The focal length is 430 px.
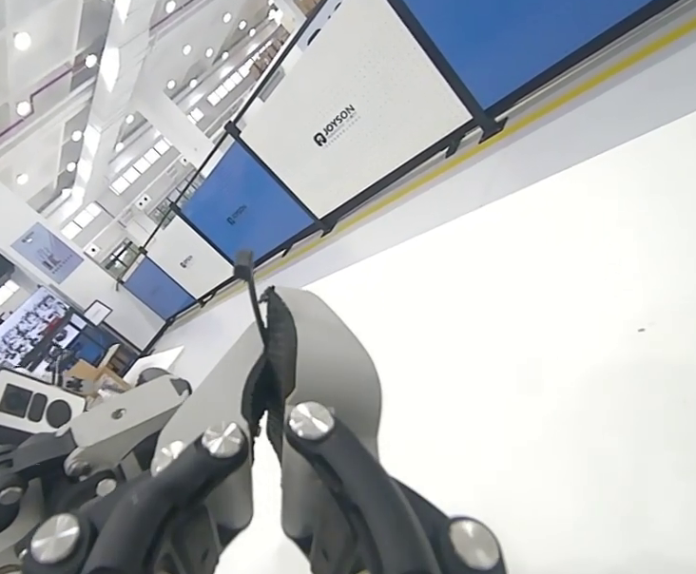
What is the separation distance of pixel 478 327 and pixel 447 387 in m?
0.060

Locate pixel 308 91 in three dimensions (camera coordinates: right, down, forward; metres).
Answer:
(-0.243, -1.107, 2.491)

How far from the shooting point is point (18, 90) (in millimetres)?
4542

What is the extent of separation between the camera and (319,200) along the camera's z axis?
301.4 centimetres

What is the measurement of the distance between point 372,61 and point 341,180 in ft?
2.436

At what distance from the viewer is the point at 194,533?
0.239 ft

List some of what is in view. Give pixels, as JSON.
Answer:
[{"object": "zip tie", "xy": [251, 278]}]

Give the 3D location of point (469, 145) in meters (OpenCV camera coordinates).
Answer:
(0.641, -0.758, 2.463)

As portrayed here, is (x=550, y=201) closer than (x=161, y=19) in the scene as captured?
Yes

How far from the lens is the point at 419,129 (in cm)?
242.0

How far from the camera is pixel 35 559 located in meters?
0.058

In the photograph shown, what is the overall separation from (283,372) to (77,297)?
14.955 ft

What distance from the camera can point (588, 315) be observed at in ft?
0.986

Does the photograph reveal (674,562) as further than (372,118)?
No

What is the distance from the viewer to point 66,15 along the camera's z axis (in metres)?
4.408

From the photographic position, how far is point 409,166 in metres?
2.612

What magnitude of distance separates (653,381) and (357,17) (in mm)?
2336

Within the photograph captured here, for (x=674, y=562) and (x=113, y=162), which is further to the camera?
(x=113, y=162)
